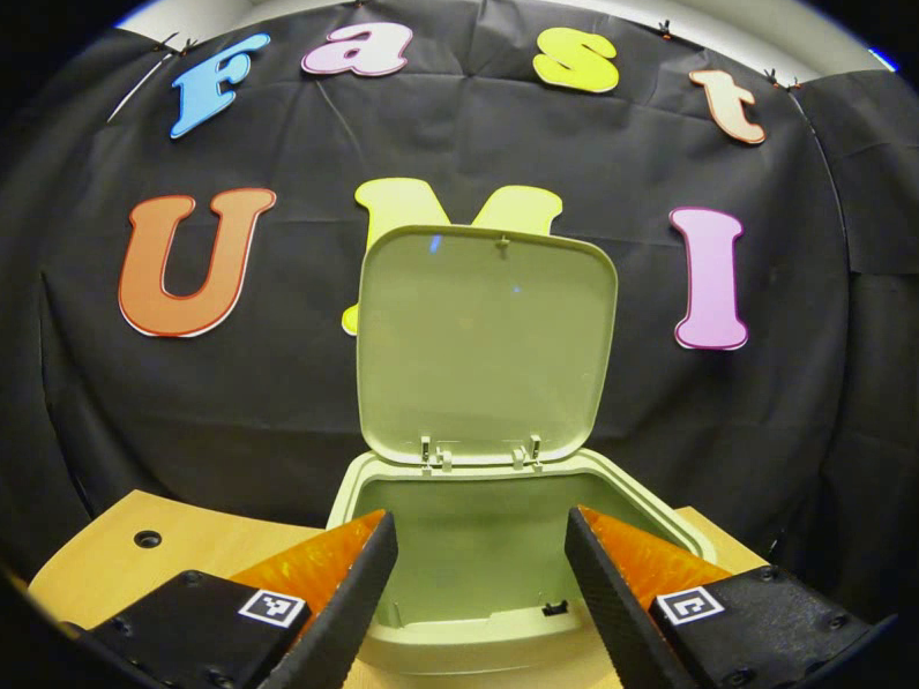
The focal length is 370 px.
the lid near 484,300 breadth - 17.7 cm.
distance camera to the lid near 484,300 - 23.8 cm.
